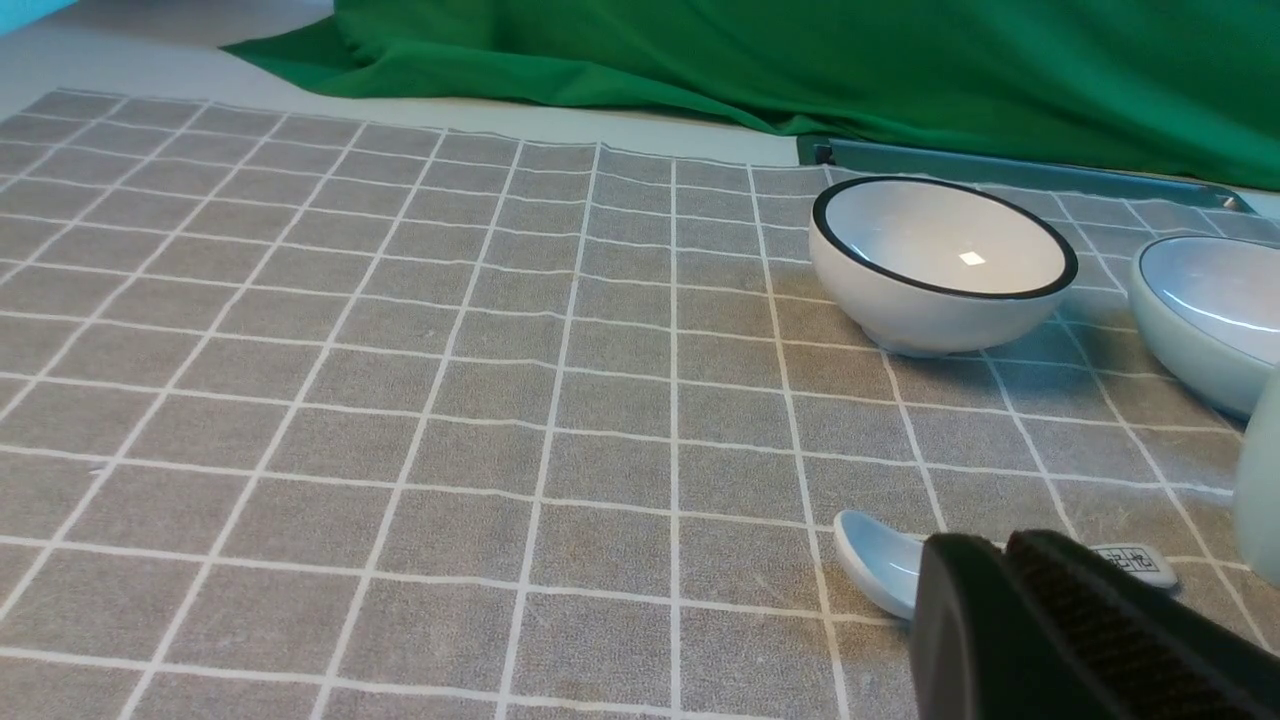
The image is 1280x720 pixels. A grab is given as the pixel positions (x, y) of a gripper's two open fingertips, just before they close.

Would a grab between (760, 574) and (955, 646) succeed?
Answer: Yes

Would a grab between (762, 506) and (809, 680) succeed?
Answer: No

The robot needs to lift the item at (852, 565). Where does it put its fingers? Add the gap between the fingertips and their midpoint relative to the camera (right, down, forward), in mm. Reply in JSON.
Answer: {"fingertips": [[788, 553], [937, 607]], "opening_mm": 48, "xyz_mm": [69, 66, 287]}

